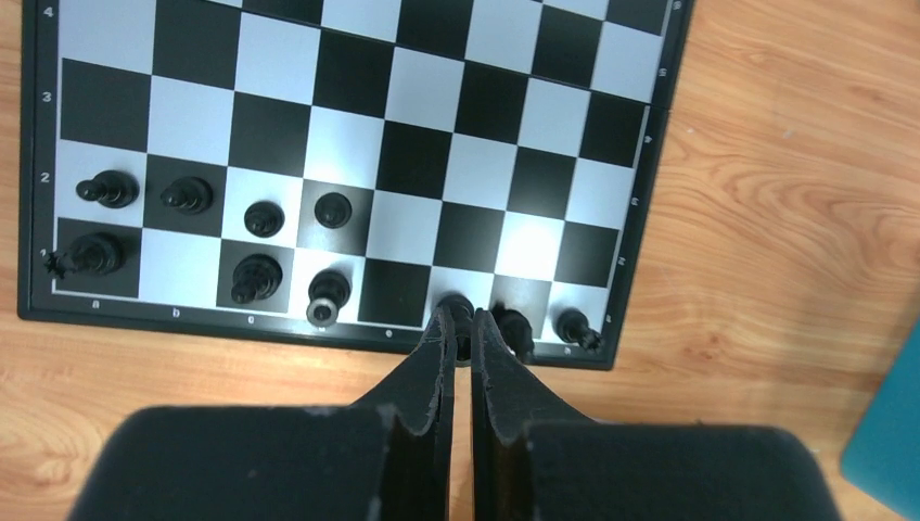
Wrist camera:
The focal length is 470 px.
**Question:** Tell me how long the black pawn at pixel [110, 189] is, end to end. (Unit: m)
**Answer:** 0.02 metres

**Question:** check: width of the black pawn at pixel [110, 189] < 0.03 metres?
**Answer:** yes

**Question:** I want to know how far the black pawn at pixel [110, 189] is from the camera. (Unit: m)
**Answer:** 0.19 metres

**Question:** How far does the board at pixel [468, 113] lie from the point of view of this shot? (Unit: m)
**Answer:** 0.22 metres

